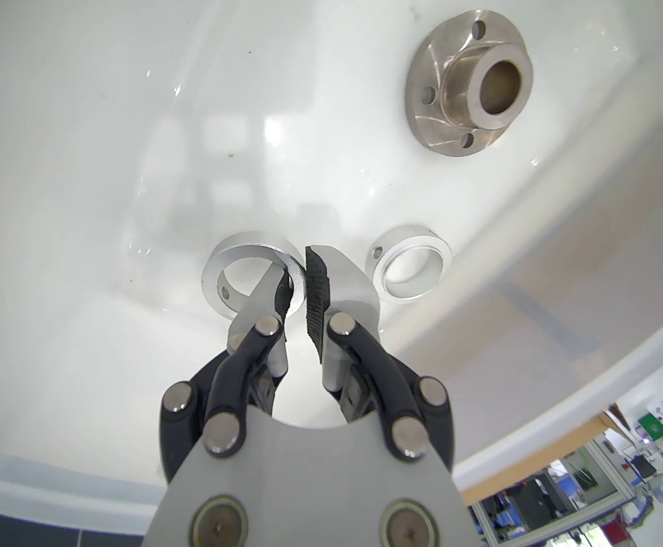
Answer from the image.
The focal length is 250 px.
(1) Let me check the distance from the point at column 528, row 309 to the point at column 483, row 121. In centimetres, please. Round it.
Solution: 12
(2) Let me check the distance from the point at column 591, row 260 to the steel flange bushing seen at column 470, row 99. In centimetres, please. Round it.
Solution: 13
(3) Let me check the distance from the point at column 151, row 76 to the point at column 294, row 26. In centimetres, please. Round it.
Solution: 6
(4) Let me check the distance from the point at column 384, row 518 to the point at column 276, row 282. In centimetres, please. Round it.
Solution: 9
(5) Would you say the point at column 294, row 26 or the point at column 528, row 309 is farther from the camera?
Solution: point at column 528, row 309
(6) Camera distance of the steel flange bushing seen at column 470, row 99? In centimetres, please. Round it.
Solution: 9
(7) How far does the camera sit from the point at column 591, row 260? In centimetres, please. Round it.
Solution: 14
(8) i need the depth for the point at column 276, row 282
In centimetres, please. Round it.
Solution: 11
